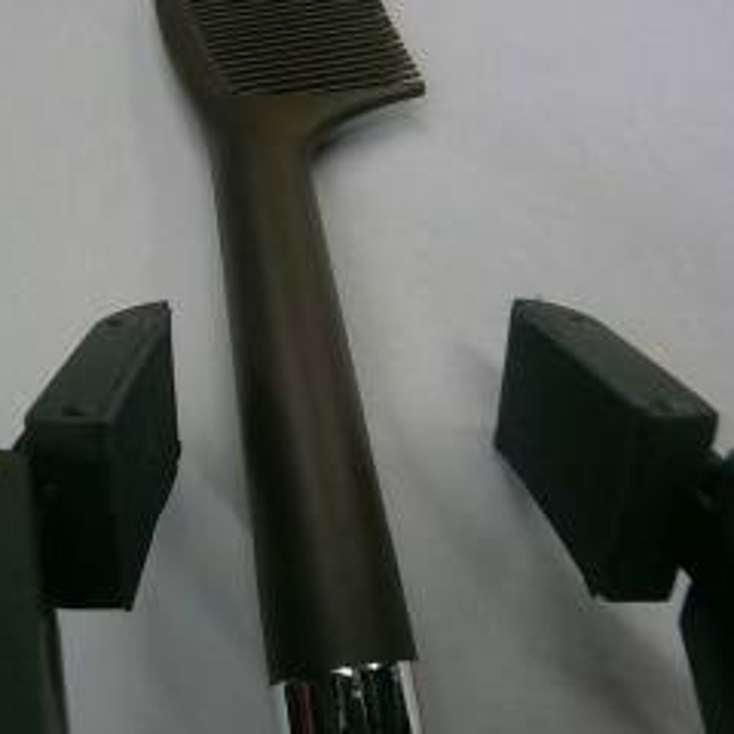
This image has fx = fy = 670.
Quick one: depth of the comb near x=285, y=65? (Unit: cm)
13.6
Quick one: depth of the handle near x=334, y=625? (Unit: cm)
7.0
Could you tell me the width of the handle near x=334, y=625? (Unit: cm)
1.7
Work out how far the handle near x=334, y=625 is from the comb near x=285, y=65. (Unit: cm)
11.1
